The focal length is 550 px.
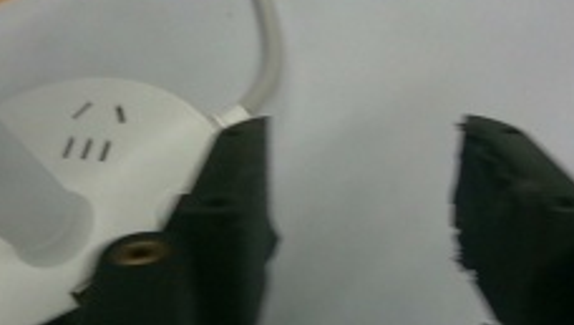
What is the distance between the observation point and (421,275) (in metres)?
0.180

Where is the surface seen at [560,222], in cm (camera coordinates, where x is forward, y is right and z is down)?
(7.3, 3.7, 0.8)

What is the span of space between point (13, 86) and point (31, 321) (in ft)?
0.389

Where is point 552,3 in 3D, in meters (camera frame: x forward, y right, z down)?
(0.229, 0.116, -0.069)

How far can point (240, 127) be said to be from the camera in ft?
0.354

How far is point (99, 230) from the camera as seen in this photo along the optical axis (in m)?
0.167

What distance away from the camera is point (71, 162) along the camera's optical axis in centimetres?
17.9

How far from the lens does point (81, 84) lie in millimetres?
194

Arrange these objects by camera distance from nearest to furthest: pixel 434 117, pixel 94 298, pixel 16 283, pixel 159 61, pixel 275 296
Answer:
pixel 94 298 < pixel 16 283 < pixel 275 296 < pixel 434 117 < pixel 159 61

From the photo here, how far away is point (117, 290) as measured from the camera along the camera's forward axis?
0.065 m

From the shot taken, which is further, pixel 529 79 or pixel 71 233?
pixel 529 79

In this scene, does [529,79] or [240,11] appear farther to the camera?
[240,11]

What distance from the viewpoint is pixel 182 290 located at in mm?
66

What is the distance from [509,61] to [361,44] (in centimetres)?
6.1

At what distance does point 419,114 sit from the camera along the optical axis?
21.0cm

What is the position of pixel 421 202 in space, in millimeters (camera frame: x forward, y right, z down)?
(192, 48, 14)

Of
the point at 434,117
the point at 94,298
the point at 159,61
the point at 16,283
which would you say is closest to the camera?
the point at 94,298

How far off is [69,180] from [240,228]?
0.386 ft

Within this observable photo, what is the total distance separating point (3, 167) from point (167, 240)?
0.076 meters

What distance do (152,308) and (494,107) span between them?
17.9 centimetres

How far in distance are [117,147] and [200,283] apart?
0.112m

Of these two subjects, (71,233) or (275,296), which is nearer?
(71,233)

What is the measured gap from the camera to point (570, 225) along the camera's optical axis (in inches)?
2.86
